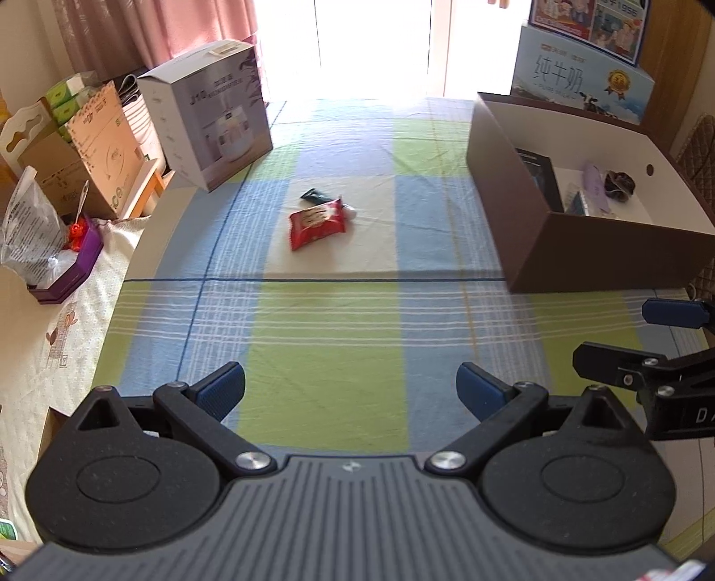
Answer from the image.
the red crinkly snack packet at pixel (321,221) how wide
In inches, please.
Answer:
1.4 inches.
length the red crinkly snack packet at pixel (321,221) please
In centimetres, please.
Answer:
6.6 centimetres.
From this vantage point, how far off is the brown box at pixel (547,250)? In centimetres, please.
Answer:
26.8 centimetres.
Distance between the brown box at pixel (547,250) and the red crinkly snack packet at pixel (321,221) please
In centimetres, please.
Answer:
23.6 centimetres.
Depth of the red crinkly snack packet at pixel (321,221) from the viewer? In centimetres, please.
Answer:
36.1 centimetres.
